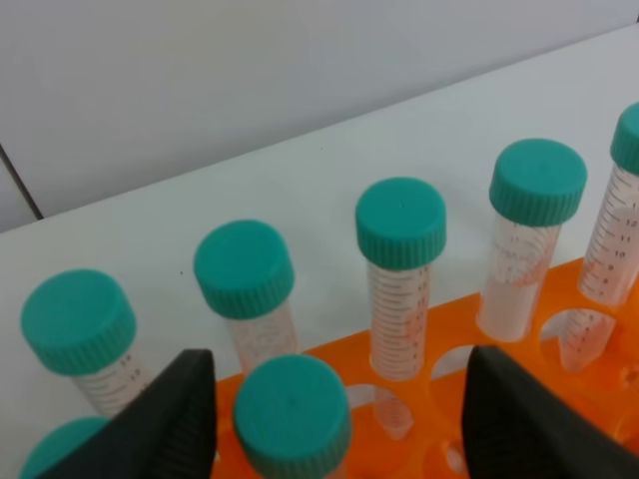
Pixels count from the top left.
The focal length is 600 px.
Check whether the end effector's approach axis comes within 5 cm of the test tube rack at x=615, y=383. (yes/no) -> no
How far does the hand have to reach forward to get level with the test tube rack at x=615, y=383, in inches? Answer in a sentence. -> Moving straight along its axis, the tool tip reaches the level of the test tube rack at x=615, y=383 after 1.6 in.
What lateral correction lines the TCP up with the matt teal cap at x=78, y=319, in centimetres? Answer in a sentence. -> Lining my fingers up with the matt teal cap at x=78, y=319 takes a sideways move of 4.6 cm to the left.
